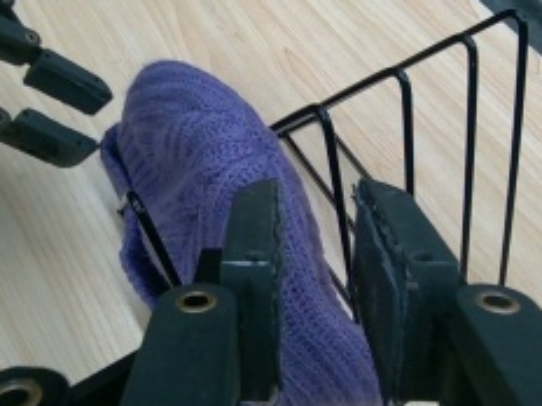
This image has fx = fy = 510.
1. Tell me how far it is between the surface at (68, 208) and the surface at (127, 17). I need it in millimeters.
174 mm
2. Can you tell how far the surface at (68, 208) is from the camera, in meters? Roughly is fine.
0.33 m
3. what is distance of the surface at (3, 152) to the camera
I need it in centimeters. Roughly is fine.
35 cm
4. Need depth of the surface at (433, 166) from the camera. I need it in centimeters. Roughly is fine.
36 cm
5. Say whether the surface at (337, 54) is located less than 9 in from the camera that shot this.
no
